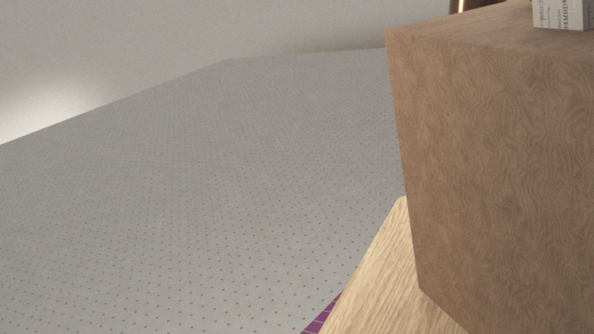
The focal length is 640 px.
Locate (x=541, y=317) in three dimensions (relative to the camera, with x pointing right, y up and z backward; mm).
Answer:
(179, -110, -468)

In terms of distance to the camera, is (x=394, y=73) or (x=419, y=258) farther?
(x=419, y=258)

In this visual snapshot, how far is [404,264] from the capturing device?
0.738 meters

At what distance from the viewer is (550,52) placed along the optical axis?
1.279ft

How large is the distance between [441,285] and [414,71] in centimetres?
21.5

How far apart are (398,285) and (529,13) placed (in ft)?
1.039

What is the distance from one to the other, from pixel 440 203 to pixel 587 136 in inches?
8.64

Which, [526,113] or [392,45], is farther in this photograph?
[392,45]

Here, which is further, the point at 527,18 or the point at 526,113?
the point at 527,18

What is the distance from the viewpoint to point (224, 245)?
2413 millimetres

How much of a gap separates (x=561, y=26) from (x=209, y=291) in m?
1.794

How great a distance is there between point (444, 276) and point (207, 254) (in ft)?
6.010

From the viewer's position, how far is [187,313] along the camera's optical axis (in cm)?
199.0

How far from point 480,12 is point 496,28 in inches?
3.87

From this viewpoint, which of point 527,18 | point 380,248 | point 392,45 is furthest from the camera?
point 380,248

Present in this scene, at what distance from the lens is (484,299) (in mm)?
546

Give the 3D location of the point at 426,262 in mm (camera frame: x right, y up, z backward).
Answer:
(131, -97, -647)

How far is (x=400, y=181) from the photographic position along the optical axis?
8.808ft

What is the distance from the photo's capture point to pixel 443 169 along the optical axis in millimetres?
555

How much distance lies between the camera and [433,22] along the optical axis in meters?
0.587

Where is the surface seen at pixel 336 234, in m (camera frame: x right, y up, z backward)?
(0.144, -0.247, -2.322)

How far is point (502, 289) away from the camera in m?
0.513

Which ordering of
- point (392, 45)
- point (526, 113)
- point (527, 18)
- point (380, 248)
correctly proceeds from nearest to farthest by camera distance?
point (526, 113) → point (527, 18) → point (392, 45) → point (380, 248)
